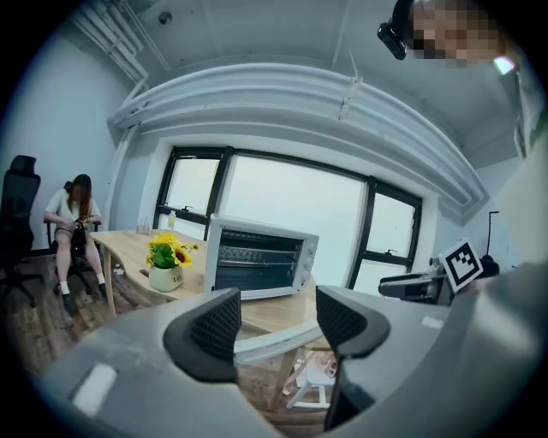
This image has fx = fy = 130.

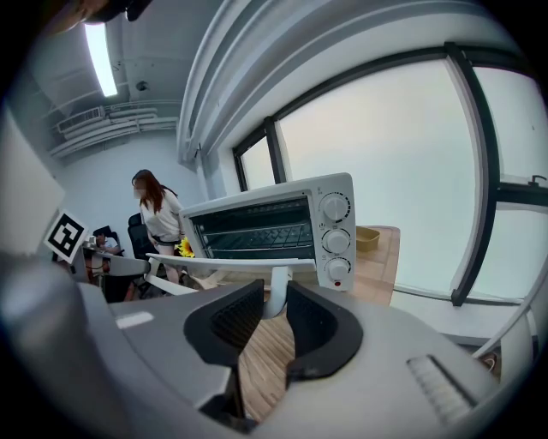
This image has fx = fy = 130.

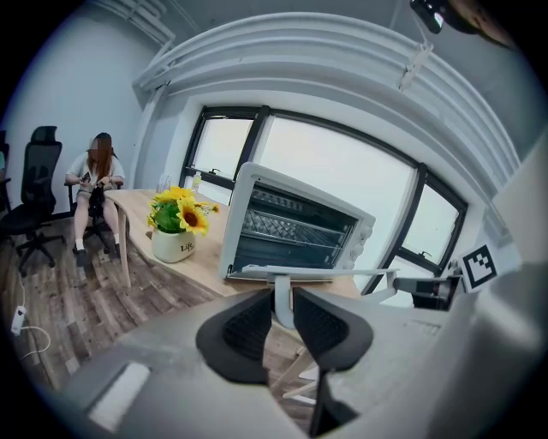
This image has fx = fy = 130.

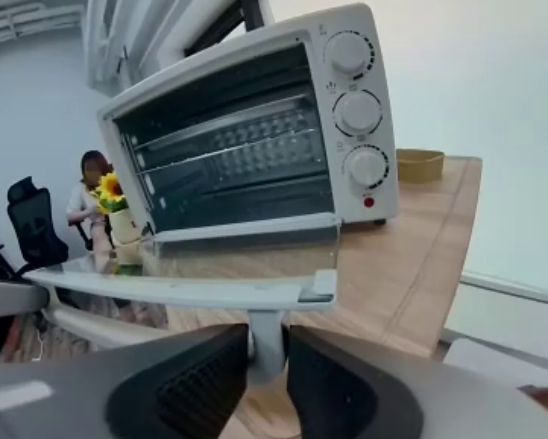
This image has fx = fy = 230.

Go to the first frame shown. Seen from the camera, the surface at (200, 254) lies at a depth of 693 millimetres.
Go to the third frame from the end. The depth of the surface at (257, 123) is 1287 millimetres.
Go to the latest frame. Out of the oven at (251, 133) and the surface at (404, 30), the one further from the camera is the surface at (404, 30).
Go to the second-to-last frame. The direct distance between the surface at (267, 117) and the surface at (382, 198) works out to 1369 millimetres.
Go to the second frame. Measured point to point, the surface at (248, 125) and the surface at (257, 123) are 110 millimetres apart.
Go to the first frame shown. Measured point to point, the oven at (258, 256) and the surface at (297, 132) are 1138 millimetres apart.
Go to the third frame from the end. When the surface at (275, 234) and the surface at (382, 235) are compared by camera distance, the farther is the surface at (382, 235).
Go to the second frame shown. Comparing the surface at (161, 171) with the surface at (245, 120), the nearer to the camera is the surface at (245, 120).
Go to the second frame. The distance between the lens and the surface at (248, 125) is 1272 millimetres.
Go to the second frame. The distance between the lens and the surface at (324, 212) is 214 millimetres.
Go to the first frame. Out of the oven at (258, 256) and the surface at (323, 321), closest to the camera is the surface at (323, 321).
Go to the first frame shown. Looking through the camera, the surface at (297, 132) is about 1037 millimetres away.
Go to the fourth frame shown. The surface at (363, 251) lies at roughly 263 millimetres from the camera.
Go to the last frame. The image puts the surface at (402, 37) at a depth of 690 millimetres.
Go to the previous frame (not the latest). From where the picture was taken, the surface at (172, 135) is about 1091 millimetres away.
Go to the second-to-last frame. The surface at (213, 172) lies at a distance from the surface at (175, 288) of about 1262 millimetres.
